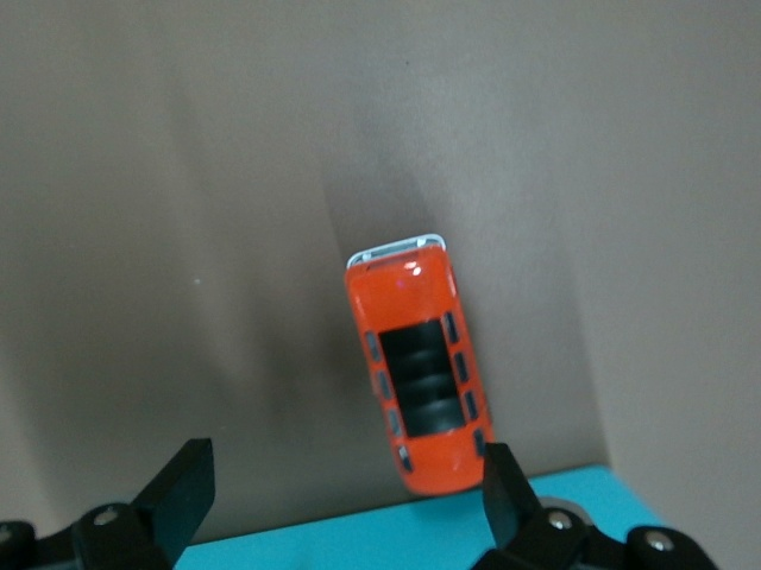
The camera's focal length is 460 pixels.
The arm's lateral step to align the jaws with the bus at pixel [416, 372] is 26 mm right.
In the pointing direction, the distance still to close between the jaws and the bus at pixel [416, 372] is 39 mm.
In the tool frame, the up-or-down offset from the tool line to the bus at pixel [416, 372] is 18 mm up.
